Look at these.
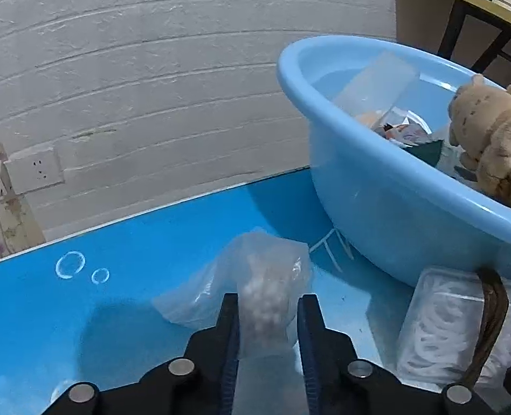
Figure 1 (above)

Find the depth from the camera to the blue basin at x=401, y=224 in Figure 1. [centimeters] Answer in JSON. {"value_cm": 14.0}
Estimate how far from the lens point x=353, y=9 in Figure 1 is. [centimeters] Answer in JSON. {"value_cm": 65.1}
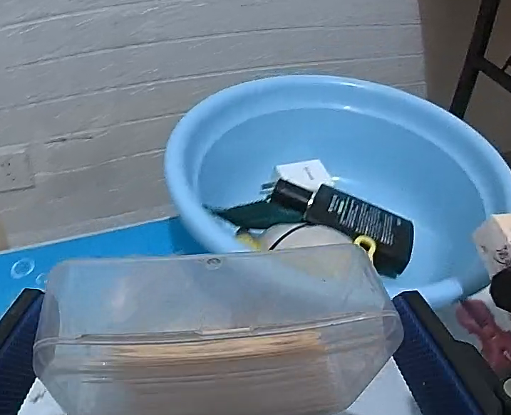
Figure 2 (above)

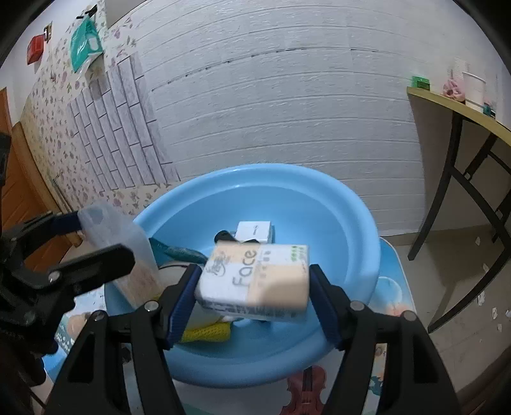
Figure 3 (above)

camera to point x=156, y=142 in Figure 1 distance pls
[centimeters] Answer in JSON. {"value_cm": 67.6}
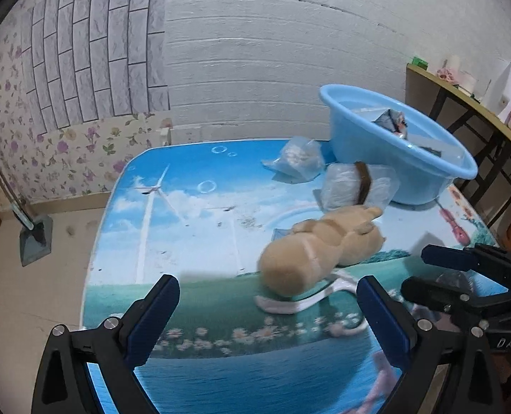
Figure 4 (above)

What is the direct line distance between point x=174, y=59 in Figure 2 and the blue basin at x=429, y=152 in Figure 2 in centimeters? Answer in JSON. {"value_cm": 52.0}
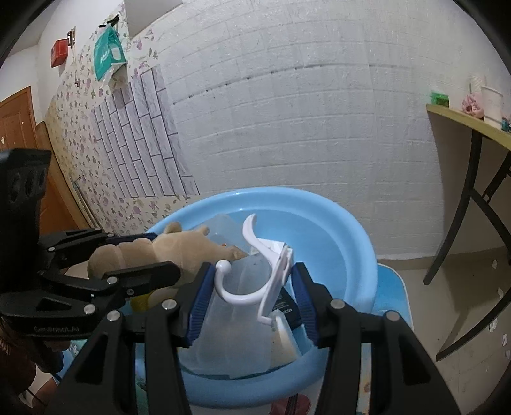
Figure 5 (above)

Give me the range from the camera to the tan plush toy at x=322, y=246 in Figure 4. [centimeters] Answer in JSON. {"value_cm": 14.6}
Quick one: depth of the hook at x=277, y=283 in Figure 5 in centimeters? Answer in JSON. {"value_cm": 11.4}
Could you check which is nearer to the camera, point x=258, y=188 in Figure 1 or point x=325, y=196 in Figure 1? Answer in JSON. {"value": "point x=325, y=196 in Figure 1"}
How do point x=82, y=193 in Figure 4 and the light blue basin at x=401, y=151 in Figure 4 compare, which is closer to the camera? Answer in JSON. {"value": "light blue basin at x=401, y=151 in Figure 4"}
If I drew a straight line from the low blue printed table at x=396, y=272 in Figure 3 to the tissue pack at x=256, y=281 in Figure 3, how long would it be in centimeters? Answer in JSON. {"value_cm": 19.9}
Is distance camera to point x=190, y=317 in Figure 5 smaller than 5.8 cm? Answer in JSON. {"value": false}
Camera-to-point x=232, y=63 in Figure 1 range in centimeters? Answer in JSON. {"value_cm": 63.3}
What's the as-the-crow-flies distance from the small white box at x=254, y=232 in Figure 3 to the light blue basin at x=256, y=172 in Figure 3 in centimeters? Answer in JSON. {"value_cm": 8.0}
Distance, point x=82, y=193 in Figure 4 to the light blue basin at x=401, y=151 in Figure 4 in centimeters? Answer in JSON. {"value_cm": 119.8}
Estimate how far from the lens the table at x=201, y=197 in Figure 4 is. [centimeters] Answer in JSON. {"value_cm": 23.2}
